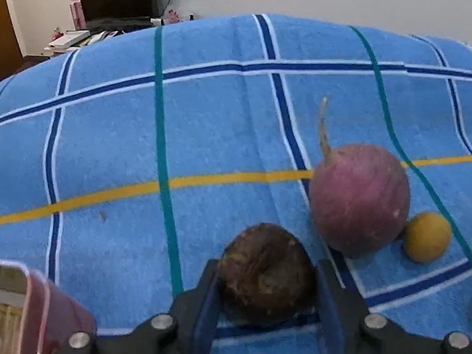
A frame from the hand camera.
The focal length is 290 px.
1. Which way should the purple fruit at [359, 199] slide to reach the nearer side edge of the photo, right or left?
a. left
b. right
b
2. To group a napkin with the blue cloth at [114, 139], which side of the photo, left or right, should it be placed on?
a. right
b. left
b
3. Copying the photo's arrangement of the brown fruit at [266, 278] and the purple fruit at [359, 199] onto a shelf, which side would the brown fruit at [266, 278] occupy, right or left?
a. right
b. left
b
